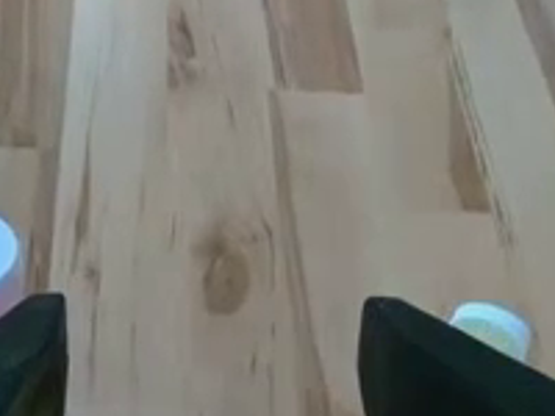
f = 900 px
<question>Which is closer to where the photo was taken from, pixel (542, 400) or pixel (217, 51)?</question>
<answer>pixel (542, 400)</answer>
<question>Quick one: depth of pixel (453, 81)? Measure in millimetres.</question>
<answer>about 421 mm</answer>
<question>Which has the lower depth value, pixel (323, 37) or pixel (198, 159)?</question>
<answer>pixel (198, 159)</answer>
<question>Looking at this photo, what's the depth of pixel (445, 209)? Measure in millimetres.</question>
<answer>about 375 mm</answer>
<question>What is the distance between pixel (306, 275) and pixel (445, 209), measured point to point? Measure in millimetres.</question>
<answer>about 70 mm</answer>
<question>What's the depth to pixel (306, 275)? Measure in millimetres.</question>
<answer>about 342 mm</answer>
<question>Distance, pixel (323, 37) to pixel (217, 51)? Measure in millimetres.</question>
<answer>about 52 mm</answer>
